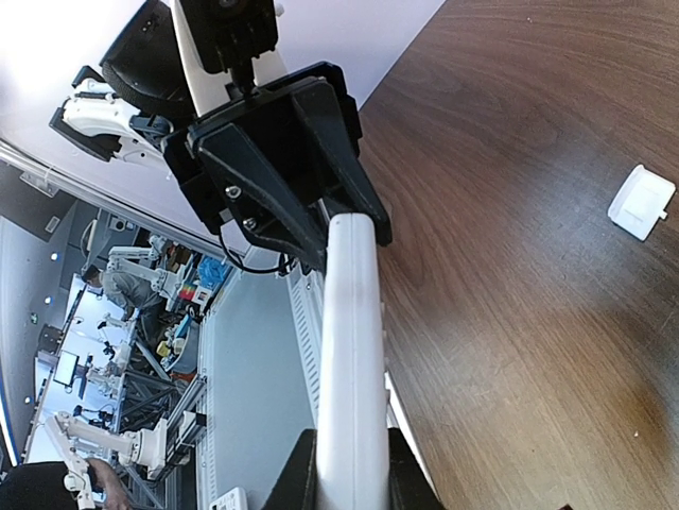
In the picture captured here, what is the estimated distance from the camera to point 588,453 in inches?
6.53

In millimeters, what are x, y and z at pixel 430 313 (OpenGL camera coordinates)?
(81, -58, -329)

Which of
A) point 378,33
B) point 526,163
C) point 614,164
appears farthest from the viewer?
point 378,33

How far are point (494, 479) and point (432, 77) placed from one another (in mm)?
512

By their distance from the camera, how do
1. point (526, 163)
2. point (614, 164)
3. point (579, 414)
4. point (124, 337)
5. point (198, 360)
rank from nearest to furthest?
1. point (579, 414)
2. point (614, 164)
3. point (526, 163)
4. point (198, 360)
5. point (124, 337)

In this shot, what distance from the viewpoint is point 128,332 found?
123.18 inches

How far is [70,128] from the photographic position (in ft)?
1.120

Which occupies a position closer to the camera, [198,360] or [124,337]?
[198,360]

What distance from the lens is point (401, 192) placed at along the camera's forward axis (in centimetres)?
44.3

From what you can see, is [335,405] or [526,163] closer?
[335,405]

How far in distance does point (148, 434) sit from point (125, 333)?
297.2 cm

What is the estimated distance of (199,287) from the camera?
3.170ft

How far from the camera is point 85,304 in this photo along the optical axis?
3.284 metres

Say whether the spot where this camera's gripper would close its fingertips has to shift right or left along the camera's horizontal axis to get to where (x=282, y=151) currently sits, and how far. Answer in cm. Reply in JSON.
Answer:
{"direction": "left", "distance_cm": 3.2}

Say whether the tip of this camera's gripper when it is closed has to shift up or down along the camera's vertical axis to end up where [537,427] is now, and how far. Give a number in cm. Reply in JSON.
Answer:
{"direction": "down", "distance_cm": 6.5}

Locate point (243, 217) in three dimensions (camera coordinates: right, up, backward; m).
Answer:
(-0.049, 0.017, -0.168)

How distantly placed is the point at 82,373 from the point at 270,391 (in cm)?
325.3

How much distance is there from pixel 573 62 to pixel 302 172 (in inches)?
12.23

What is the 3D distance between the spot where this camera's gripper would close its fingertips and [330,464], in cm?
2.8

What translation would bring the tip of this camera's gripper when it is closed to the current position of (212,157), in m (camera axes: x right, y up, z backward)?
(-0.056, 0.093, -0.045)

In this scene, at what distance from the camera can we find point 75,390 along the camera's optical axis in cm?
253.9

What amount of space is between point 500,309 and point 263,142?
0.717 feet

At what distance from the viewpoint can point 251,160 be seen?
13.6 cm

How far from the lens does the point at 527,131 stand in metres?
0.306

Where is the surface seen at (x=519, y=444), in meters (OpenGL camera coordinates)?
(0.123, -0.135, -0.208)

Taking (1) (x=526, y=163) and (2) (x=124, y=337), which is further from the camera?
(2) (x=124, y=337)

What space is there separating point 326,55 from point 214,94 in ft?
1.769
